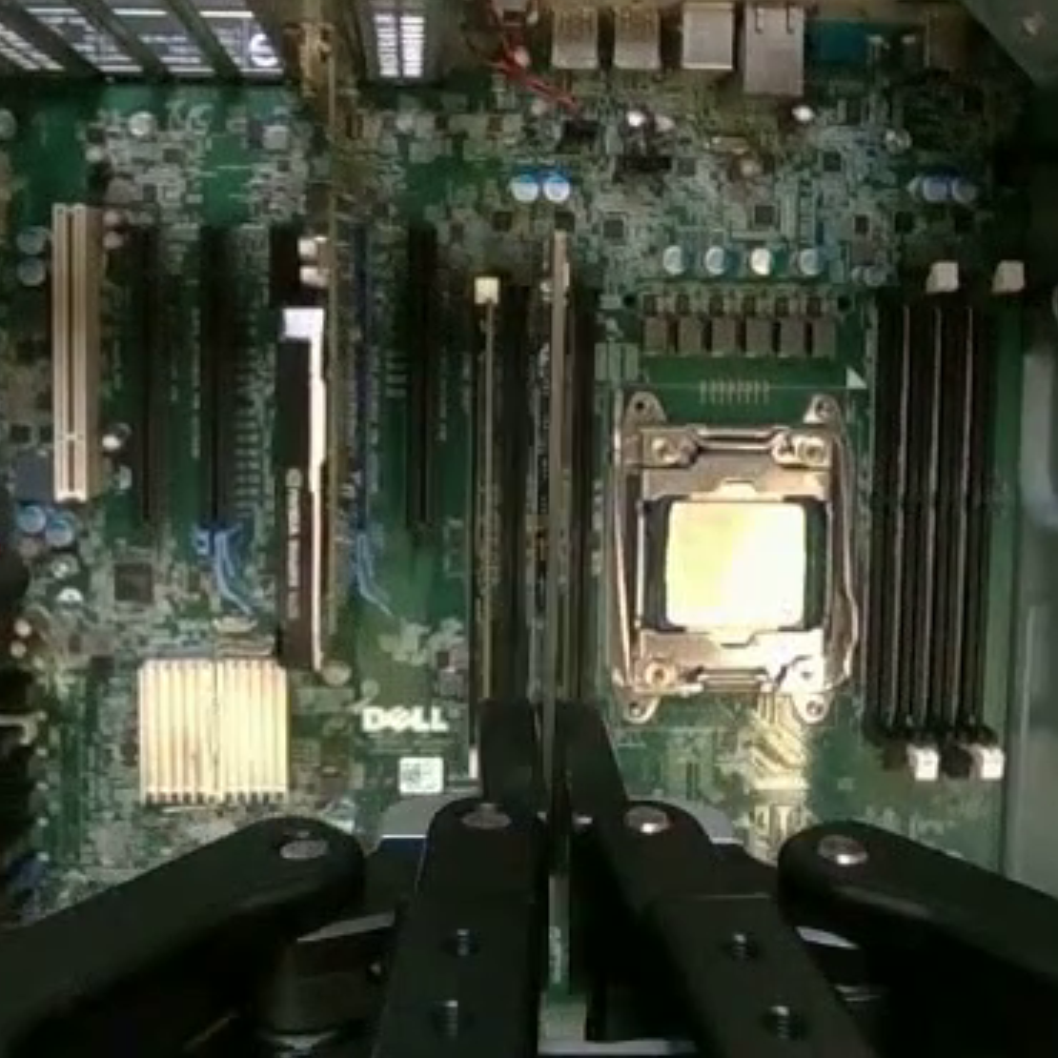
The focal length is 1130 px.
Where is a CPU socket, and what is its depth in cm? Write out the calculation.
Pixel: (722, 527)
Edge pixels: (725, 428), (729, 691)
Span in pixels = √((729 - 725)² + (691 - 428)²) = 263 px
Actual span ≈ 8.1 cm
Distance = focal length × actual span / span in pixels = 1130 × 8.1 / 263 = 34.8 cm
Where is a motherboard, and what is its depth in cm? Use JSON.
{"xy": [498, 390], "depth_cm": 33.8}
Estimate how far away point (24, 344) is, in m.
0.33
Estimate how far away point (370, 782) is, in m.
0.35
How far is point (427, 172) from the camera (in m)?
0.34
